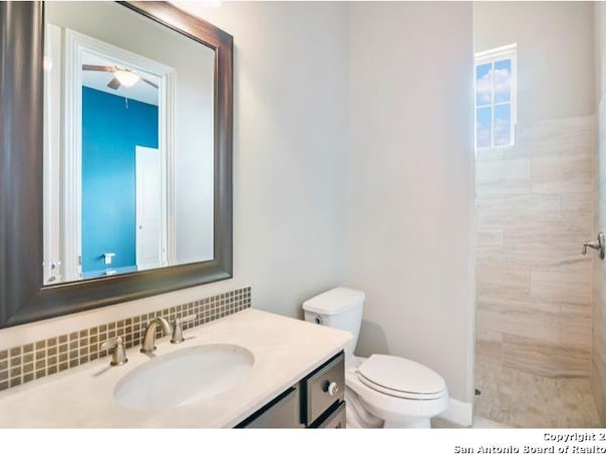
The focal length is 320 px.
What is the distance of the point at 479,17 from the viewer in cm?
269

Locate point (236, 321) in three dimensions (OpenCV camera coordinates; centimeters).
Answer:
(-27, 38, 129)

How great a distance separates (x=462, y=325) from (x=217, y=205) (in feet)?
4.89

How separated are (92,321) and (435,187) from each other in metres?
1.75

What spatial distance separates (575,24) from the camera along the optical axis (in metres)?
2.33

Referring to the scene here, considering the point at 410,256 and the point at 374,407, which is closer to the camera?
the point at 374,407

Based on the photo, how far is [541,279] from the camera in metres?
2.46

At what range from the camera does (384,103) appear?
2030 mm

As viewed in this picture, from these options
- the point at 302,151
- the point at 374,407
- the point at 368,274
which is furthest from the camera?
the point at 368,274

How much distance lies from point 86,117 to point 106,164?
141mm

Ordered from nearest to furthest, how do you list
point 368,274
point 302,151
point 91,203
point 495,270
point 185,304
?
point 91,203 → point 185,304 → point 302,151 → point 368,274 → point 495,270

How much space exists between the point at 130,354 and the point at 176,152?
70 cm

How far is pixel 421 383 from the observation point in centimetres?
148

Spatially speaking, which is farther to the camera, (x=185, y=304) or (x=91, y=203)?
(x=185, y=304)

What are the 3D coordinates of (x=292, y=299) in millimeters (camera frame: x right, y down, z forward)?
(-55, 385, 1715)

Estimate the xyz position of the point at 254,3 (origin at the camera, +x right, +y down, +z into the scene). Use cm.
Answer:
(-22, -101, 145)

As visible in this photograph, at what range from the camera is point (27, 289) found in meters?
0.81

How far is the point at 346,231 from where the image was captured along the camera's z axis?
2171 mm

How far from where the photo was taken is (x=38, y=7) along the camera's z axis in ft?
2.73

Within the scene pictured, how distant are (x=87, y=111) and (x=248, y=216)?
2.30ft

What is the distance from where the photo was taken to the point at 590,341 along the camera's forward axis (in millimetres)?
2325

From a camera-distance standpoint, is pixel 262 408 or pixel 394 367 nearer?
pixel 262 408

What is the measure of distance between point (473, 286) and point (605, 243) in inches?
29.1
